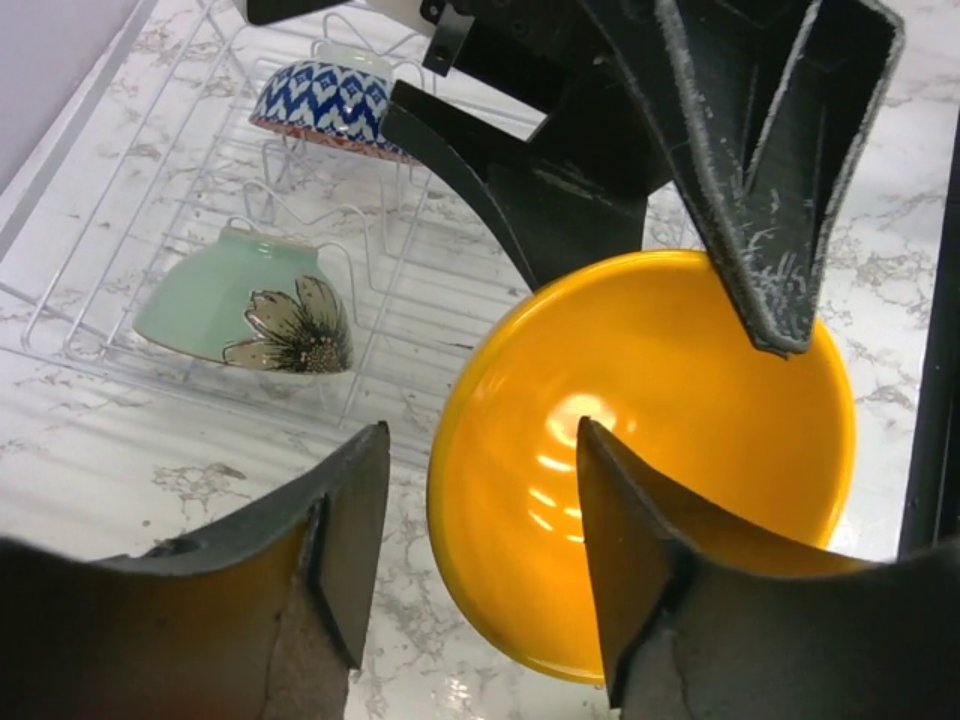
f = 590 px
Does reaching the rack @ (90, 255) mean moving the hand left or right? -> left
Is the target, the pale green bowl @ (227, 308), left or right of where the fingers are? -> left
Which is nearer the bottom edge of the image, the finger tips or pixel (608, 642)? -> Pixel (608, 642)
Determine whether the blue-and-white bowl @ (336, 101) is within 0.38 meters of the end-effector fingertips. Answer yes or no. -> Yes
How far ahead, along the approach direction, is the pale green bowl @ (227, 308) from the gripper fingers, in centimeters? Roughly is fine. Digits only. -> 13
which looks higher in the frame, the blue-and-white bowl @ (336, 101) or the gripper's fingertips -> The blue-and-white bowl @ (336, 101)
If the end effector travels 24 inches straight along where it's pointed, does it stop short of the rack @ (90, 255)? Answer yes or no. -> No
